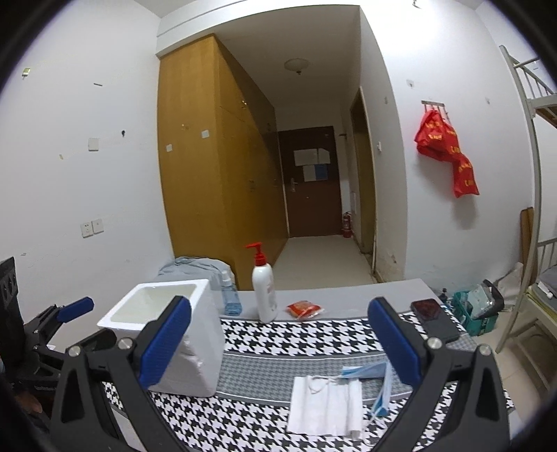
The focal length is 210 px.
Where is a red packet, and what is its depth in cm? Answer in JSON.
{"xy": [303, 308], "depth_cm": 50.4}
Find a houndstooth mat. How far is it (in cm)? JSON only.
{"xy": [296, 336], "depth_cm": 43.8}
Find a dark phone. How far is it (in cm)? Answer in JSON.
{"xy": [433, 318], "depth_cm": 36.8}
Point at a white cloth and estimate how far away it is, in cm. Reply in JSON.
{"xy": [324, 405], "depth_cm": 25.1}
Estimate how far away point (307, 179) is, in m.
3.819
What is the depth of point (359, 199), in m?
2.788
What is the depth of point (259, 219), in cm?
238.4
